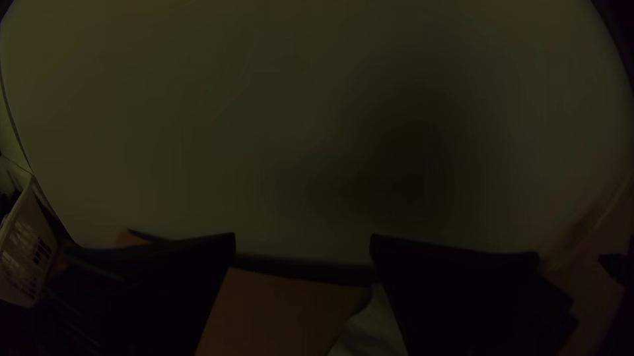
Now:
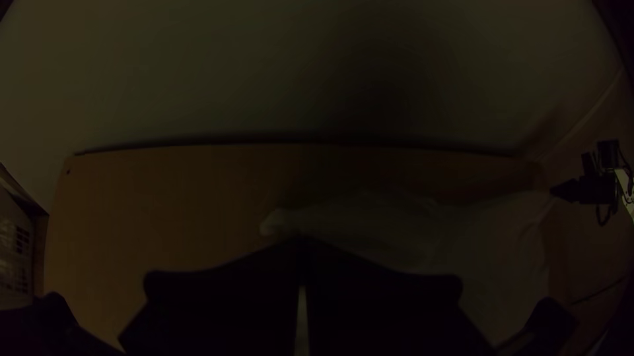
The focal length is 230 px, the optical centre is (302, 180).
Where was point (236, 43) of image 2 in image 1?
[329, 201]
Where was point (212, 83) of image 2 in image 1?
[295, 225]
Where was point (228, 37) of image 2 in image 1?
[323, 195]
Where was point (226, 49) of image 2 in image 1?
[318, 204]
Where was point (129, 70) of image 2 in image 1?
[213, 192]
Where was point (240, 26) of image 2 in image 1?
[338, 189]
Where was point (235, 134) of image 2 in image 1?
[301, 262]
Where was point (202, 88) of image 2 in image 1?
[284, 227]
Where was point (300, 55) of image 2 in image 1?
[381, 217]
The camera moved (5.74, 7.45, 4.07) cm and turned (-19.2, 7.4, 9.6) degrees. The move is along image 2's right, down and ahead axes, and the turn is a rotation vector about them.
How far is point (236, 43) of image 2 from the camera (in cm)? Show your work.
Same point in image 1: (329, 201)
Lens distortion: too large to triangulate
Depth by eye ≈ 18.4 cm
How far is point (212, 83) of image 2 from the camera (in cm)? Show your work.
Same point in image 1: (295, 225)
Lens distortion: too large to triangulate
Depth by eye ≈ 21.9 cm
